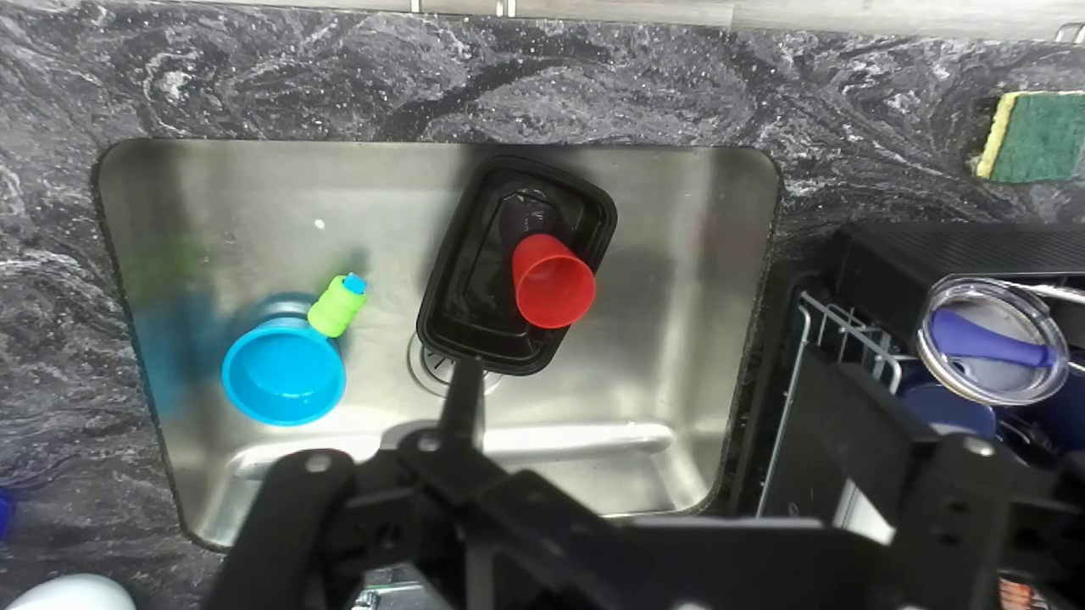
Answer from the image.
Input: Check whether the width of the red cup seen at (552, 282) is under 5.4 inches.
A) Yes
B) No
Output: A
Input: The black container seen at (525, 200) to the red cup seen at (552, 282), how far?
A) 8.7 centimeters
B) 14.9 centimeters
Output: A
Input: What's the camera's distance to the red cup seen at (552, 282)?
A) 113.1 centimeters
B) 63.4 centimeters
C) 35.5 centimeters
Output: B
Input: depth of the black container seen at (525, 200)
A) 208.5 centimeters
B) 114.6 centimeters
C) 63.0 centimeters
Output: C
